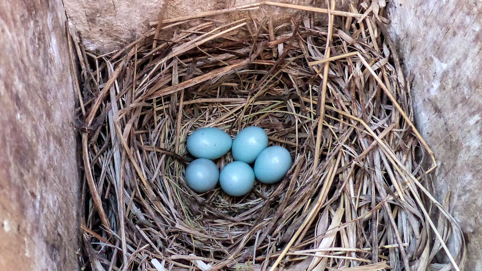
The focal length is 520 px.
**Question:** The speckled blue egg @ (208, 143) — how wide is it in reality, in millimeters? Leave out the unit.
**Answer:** 15

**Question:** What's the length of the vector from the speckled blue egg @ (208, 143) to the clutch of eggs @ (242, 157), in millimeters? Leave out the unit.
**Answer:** 18

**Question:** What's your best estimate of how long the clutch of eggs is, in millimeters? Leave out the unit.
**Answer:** 46

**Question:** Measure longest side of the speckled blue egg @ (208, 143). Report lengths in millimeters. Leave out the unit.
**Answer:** 21

